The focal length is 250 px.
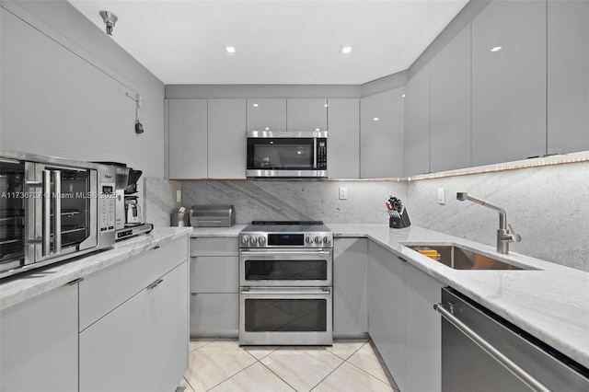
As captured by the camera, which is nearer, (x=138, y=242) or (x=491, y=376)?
(x=491, y=376)

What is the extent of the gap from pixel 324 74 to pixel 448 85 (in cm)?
105

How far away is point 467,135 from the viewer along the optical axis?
1372mm

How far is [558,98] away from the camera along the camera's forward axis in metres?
0.88

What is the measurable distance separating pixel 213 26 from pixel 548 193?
6.81 feet

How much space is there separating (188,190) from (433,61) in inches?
97.0

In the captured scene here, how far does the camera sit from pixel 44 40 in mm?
1283

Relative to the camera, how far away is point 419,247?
171 cm

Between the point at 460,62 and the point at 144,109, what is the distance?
230 centimetres

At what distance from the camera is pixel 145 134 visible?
2150mm

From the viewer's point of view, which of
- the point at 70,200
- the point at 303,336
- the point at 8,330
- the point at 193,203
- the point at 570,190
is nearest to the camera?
the point at 8,330

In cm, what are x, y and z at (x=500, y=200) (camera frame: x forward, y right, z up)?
(151, 123, -2)

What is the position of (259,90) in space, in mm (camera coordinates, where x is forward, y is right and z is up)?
(2439, -332, 1015)

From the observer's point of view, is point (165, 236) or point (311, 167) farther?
point (311, 167)

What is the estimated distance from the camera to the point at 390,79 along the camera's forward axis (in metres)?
2.27

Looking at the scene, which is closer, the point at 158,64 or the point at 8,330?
the point at 8,330

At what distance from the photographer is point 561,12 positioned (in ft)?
2.85

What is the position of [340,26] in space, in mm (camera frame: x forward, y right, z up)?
(1612, 296, 1081)

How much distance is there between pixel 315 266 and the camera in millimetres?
2082

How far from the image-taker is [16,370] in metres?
0.65

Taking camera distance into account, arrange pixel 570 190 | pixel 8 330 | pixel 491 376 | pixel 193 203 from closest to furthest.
1. pixel 8 330
2. pixel 491 376
3. pixel 570 190
4. pixel 193 203

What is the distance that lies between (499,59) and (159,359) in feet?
7.17

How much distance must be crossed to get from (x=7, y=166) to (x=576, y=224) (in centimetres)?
208
